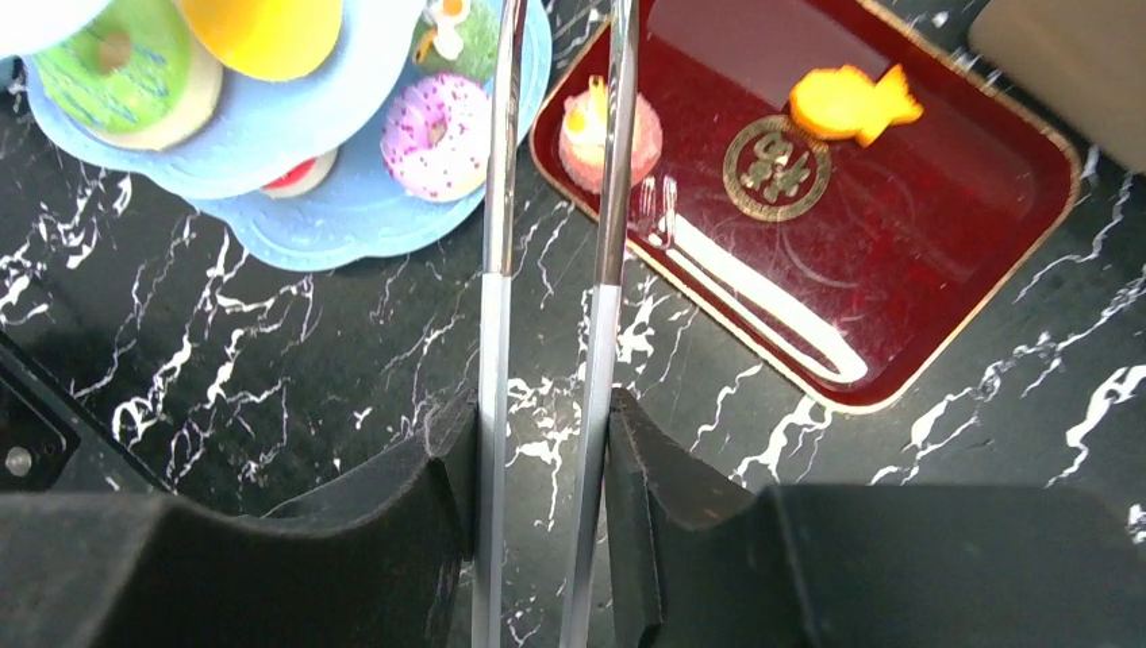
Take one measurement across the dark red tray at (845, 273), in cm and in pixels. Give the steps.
Physical span ≈ 17.0 cm
Edge pixels: (698, 303), (913, 34)
Span in pixels = sqrt((913 - 698)^2 + (303 - 34)^2) = 344 px
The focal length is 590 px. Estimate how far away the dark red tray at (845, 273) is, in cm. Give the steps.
Distance = focal length * physical span / span in pixels = 590 * 17.0 / 344 = 29.2 cm
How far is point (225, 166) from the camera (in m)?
0.250
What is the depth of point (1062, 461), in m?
0.297
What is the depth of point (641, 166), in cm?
31.0
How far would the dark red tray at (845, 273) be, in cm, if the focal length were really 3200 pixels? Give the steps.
Distance = focal length * physical span / span in pixels = 3200 * 17.0 / 344 = 158.1 cm
